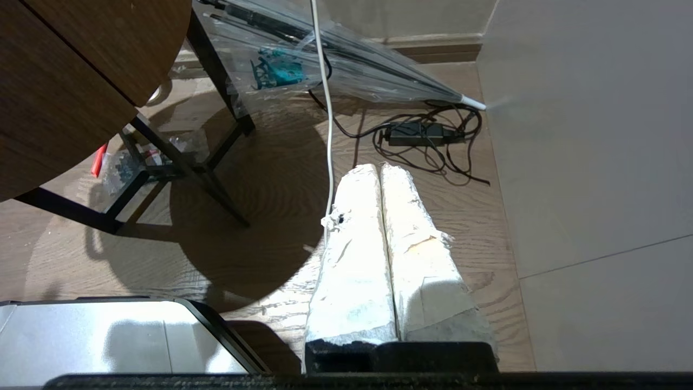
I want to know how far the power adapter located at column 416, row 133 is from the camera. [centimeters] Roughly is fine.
77 cm
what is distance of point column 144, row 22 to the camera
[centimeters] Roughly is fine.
28 cm
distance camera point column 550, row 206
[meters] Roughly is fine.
0.53 m
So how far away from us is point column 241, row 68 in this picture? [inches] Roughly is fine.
26 in
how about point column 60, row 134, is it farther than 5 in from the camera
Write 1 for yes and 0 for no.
1
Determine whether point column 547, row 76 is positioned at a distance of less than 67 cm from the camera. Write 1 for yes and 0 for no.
1
